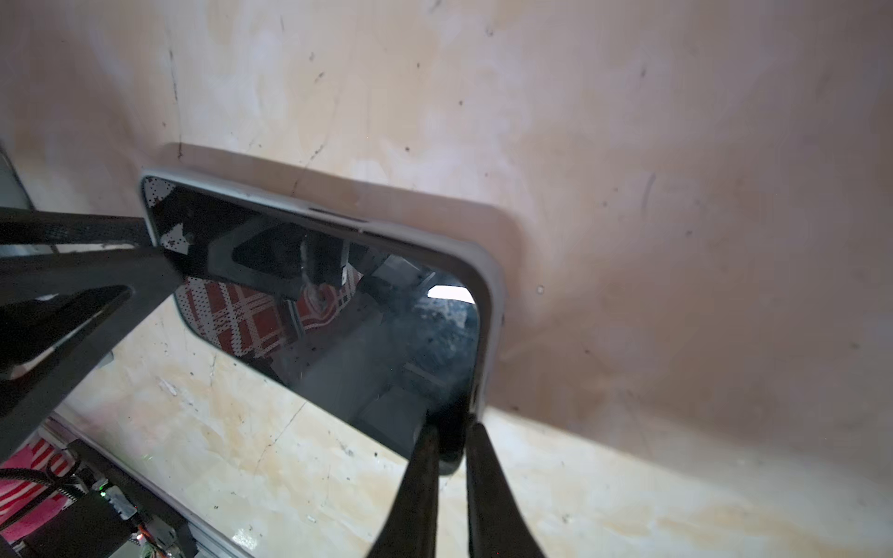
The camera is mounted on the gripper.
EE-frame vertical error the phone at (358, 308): Up: 36 mm
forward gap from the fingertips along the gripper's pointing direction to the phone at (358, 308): 18 mm
